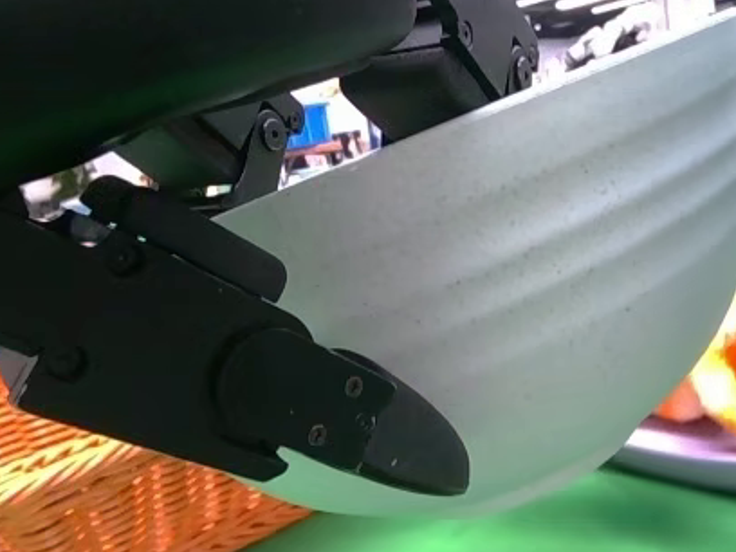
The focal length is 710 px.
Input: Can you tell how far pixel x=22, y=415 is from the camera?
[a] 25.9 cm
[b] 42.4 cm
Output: [b] 42.4 cm
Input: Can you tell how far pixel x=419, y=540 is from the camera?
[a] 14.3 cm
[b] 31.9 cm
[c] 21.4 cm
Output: [b] 31.9 cm
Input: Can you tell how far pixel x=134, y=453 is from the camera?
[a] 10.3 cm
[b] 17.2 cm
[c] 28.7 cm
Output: [c] 28.7 cm
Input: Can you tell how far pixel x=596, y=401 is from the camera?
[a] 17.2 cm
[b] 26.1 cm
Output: [a] 17.2 cm
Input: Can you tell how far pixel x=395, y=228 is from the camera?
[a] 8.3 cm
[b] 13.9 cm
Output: [b] 13.9 cm
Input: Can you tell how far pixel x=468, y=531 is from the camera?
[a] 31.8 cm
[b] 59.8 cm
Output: [a] 31.8 cm
